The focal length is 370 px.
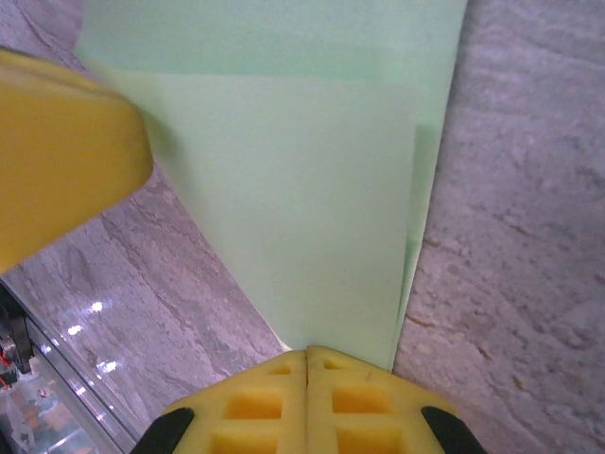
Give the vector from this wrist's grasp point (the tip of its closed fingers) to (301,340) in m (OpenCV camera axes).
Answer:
(-0.002, -0.006, 0.002)

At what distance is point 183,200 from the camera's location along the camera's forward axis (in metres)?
0.11

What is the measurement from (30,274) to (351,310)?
0.838ft

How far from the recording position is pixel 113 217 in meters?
0.14

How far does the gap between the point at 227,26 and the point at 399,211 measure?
5.5cm

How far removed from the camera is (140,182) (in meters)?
0.07

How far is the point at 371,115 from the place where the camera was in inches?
2.60

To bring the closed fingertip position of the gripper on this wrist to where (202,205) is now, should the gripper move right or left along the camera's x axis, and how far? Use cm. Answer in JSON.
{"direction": "left", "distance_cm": 3.0}

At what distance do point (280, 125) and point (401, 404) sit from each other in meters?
0.06

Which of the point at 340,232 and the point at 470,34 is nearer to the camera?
the point at 470,34

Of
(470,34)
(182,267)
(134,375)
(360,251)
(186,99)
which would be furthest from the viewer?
(134,375)

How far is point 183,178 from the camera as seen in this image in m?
0.11

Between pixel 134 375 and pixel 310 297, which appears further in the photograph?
pixel 134 375

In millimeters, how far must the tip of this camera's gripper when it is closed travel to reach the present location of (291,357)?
12

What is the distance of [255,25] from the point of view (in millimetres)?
76

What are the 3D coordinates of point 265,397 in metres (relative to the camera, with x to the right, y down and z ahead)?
(-0.007, 0.033, 0.071)

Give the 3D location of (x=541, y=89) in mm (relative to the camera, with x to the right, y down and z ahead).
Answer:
(33, -19, 51)

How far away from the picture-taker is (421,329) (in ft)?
0.24

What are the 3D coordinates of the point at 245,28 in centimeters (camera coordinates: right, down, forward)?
(-1.2, -4.2, 7.8)

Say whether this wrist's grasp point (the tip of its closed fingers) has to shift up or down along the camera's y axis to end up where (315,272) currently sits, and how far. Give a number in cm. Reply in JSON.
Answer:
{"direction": "up", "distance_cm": 2.5}

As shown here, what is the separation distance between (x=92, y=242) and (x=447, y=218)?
15.6cm

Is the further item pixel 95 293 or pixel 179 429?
pixel 95 293

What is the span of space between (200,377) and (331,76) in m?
0.12

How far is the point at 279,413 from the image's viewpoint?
7.2 cm

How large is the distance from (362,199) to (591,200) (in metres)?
0.04

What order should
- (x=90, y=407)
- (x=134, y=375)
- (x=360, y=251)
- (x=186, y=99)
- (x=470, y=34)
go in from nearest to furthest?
(x=470, y=34), (x=360, y=251), (x=186, y=99), (x=134, y=375), (x=90, y=407)

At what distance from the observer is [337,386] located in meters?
0.07
